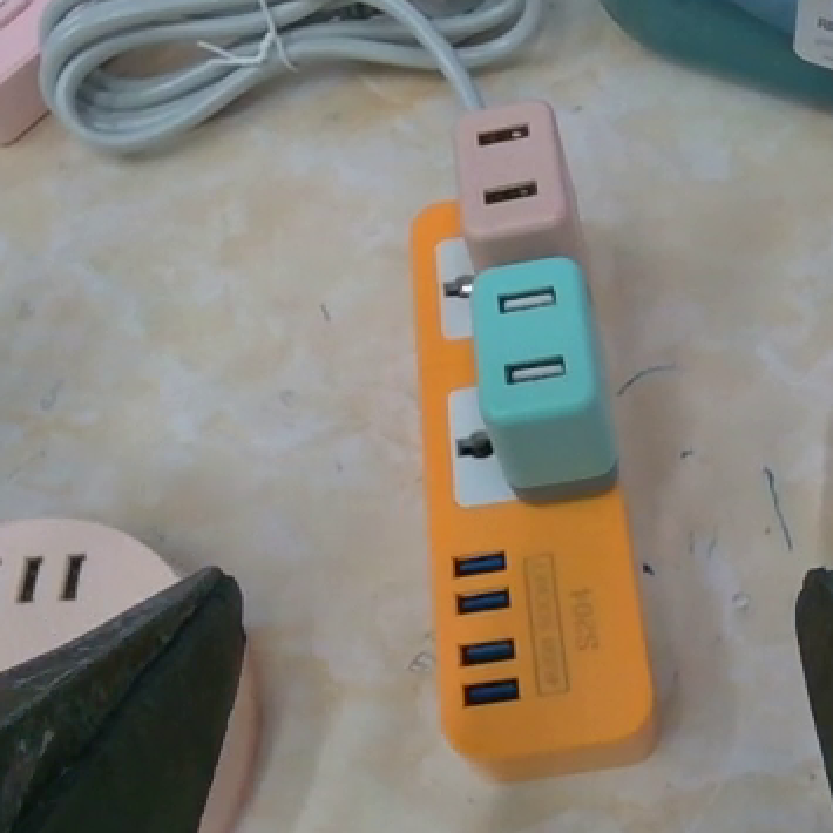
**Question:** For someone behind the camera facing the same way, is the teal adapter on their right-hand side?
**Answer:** yes

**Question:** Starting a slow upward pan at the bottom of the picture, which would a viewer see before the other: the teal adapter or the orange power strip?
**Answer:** the orange power strip

